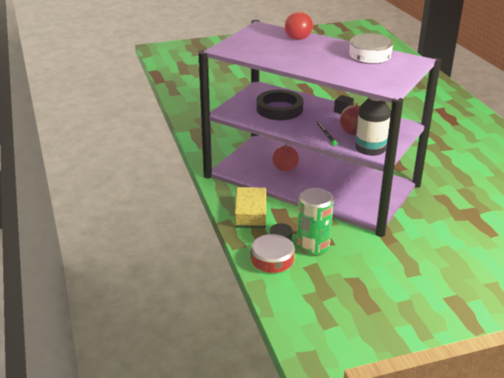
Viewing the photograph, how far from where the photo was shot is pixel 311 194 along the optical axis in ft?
4.366

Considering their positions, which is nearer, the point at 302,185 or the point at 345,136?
the point at 345,136

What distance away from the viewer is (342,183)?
1.571 metres

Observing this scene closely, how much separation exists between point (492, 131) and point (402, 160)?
293 millimetres

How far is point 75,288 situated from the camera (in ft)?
8.398

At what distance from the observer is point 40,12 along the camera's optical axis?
501.8 cm

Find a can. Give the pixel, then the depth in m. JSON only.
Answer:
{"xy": [272, 253], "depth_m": 1.319}

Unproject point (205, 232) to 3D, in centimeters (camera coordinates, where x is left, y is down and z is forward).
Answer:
(19.1, 17.9, 284.4)

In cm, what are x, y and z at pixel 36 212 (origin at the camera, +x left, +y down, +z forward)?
(43.0, 4.6, 138.9)

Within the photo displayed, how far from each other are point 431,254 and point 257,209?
358 millimetres

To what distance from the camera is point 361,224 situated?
1442 mm

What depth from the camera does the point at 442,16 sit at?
3.756 m

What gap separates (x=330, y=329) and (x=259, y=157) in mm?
574

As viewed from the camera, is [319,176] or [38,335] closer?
[38,335]

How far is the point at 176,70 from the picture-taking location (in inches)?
82.95

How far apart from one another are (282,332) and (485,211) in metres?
0.577

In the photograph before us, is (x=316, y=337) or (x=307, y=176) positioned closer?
(x=316, y=337)

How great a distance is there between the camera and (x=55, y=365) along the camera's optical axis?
3.804 ft
